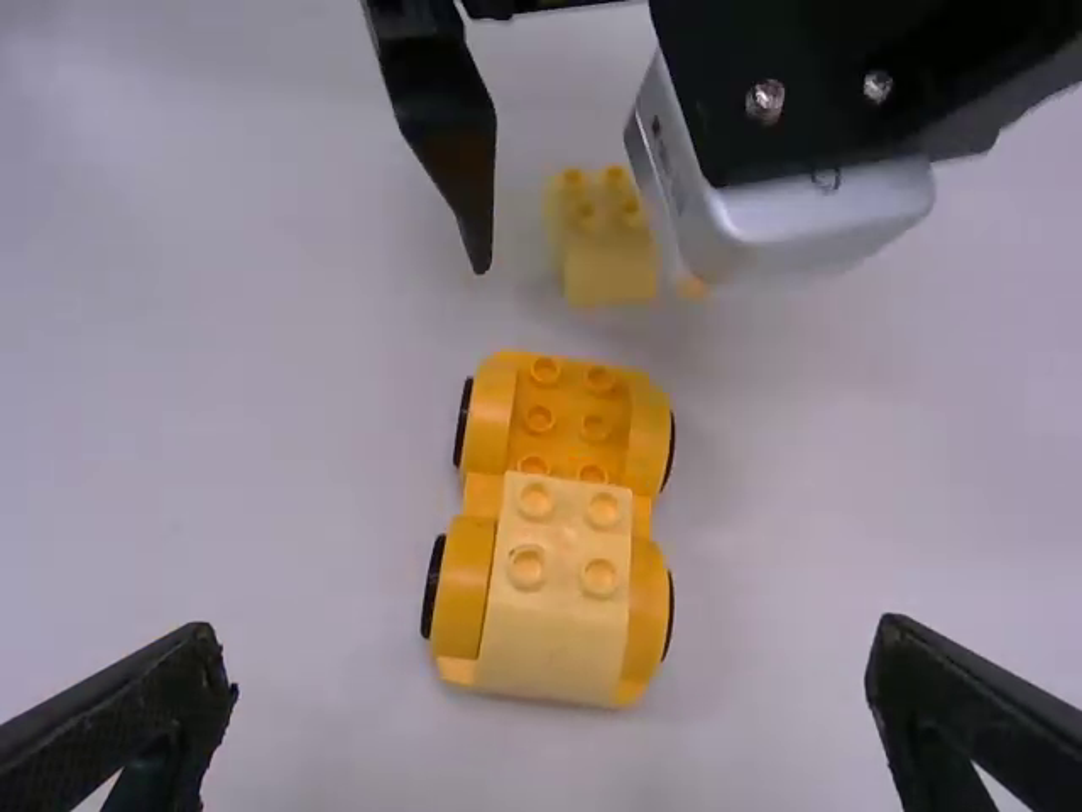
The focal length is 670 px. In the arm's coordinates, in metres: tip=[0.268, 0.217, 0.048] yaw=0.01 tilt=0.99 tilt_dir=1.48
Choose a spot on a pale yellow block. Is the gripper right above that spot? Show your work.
Pale yellow block: pixel (563, 584)
Where the gripper would land: (498, 722)
Gap right in the picture ≈ 0.011 m
Gap up in the picture ≈ 0.025 m
Picture right, in the arm's axes = (cos(yaw), sin(yaw)) = (cos(0.01), sin(0.01)) = (1.000, 0.010)
Picture up, in the arm's axes = (-sin(yaw), cos(yaw)) = (-0.010, 1.000)
Move = gap right × picture right + gap up × picture up = 0.011 × (1.000, 0.010) + 0.025 × (-0.010, 1.000) = (0.011, 0.025) m
Goal = tip + move = (0.268, 0.217) + (0.011, 0.025) = (0.279, 0.242) m
Distance to move = √(0.011² + 0.025²) = 0.027 m
Lined up (within 0.02 m)? 0.027 ≥ 0.02, so no
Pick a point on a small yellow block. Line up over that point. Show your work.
Small yellow block: pixel (606, 263)
Where the gripper would land: (498, 722)
Gap right in the picture ≈ 0.031 m
Gap up in the picture ≈ 0.143 m
Picture right, in the arm's axes = (cos(yaw), sin(yaw)) = (cos(0.01), sin(0.01)) = (1.000, 0.010)
Picture up, in the arm's axes = (-sin(yaw), cos(yaw)) = (-0.010, 1.000)
Move = gap right × picture right + gap up × picture up = 0.031 × (1.000, 0.010) + 0.143 × (-0.010, 1.000) = (0.030, 0.143) m
Goal = tip + move = (0.268, 0.217) + (0.030, 0.143) = (0.298, 0.360) m
Distance to move = √(0.030² + 0.143²) = 0.146 m
Lined up before moving (within 0.02 m)? 0.146 ≥ 0.02, so no
